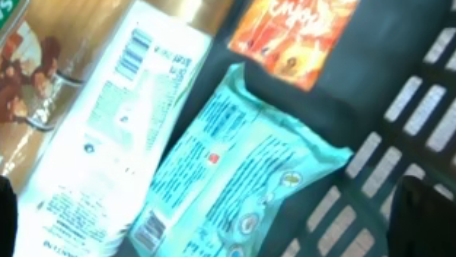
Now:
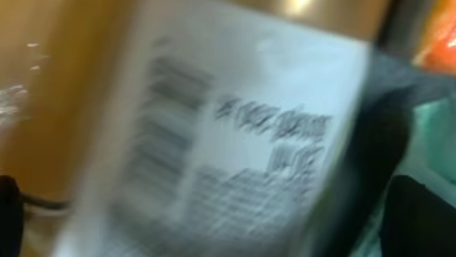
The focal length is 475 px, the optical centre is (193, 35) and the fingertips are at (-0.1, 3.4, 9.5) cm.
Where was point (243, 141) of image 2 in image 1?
[161, 61]
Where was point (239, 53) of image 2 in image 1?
[164, 31]
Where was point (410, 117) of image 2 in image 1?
[227, 69]
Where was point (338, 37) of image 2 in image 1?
[201, 32]
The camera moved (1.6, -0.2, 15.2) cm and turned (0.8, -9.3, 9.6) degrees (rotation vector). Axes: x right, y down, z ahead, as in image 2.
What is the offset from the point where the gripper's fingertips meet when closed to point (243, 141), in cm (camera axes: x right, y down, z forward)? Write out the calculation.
Match in image 1: (161, 61)
Lens distortion: small
Without the rotation = (161, 61) rotated by (-0.8, 9.3, -9.6) degrees = (243, 66)
Parallax in y = 66 − 141 = -75 px
Pixels from centre = 66 − 35 = 31 px
Depth = (focal length × move down − pixels from centre × move ahead) ÷ parallax = (475 × (-0.2) − 31 × 15.2) ÷ (-75) = (-95 − 471.2) ÷ (-75) = -566.2 ÷ (-75) = 7.5 cm
Right of the camera = (x − centre x) × depth ÷ focal length = (243 − 193) × 7.5 ÷ 475 = 0.8 cm
Down from the camera = (y − centre y) × depth ÷ focal length = (141 − 35) × 7.5 ÷ 475 = 1.7 cm
From the fingertips = (right, down, depth) − fingertips = (0.8, 1.7, 7.5) − (-0.1, 3.4, 9.5) = (0.9, -1.7, -2.0) cm
Between the fingers? no
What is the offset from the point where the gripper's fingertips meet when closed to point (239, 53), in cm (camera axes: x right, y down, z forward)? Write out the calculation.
Match in image 1: (164, 31)
Lens distortion: small, but there's too little parallax to triangulate reliably
Depth ≈ 7.9 cm
Right of the camera = (x − centre x) × depth ÷ focal length = (239 − 193) × 7.9 ÷ 475 = 0.8 cm
Down from the camera = (y − centre y) × depth ÷ focal length = (53 − 35) × 7.9 ÷ 475 = 0.3 cm
From the fingertips = (right, down, depth) − fingertips = (0.8, 0.3, 7.9) − (-0.1, 3.4, 9.5) = (0.9, -3.1, -1.6) cm
Between the fingers? no
